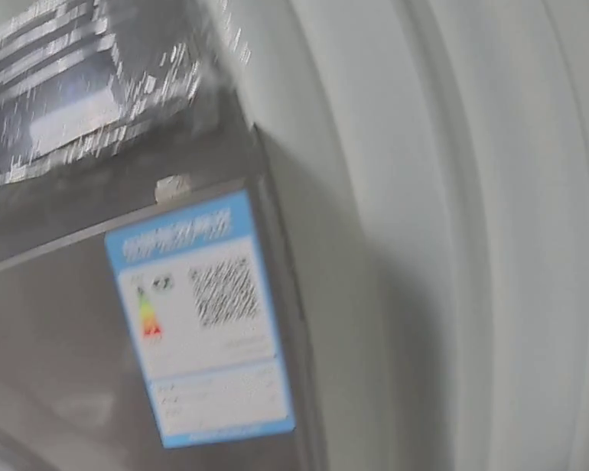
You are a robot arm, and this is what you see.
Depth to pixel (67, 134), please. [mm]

Estimated at 157 millimetres.

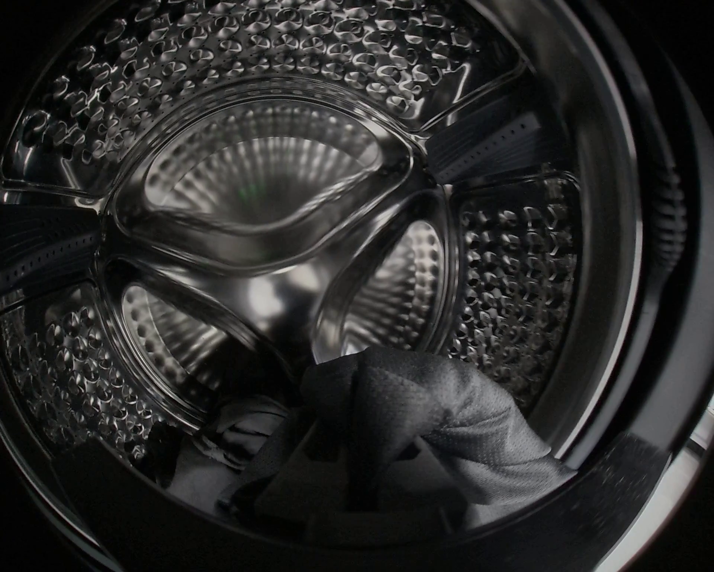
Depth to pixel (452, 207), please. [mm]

Estimated at 234 millimetres.

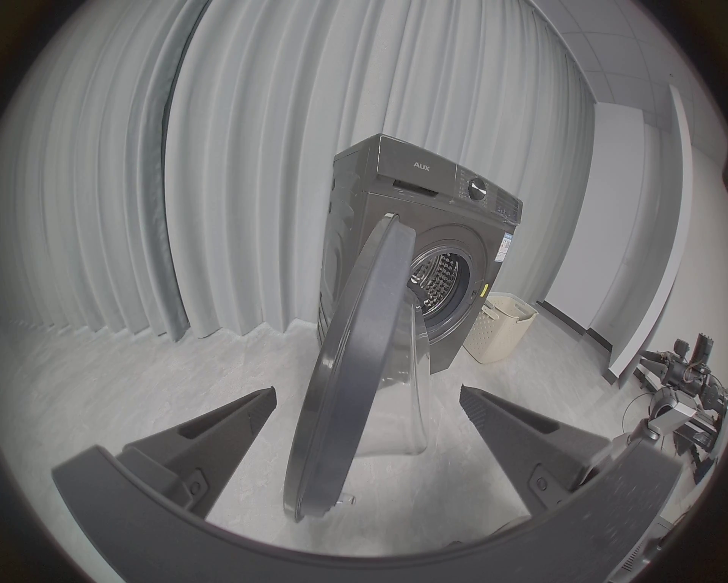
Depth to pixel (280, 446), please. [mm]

Estimated at 502 millimetres.

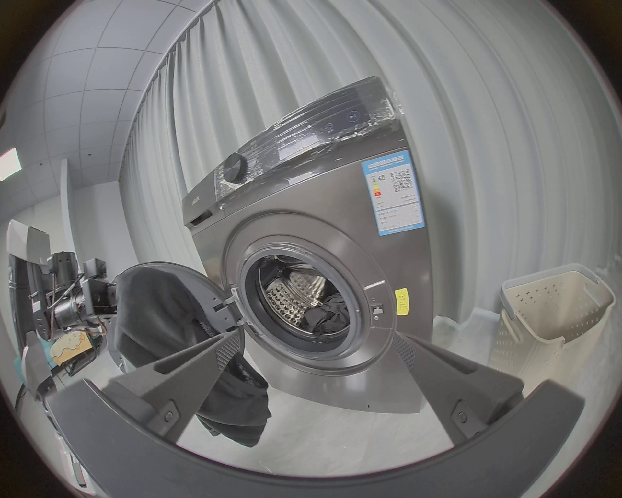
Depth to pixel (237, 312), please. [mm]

Estimated at 461 millimetres.

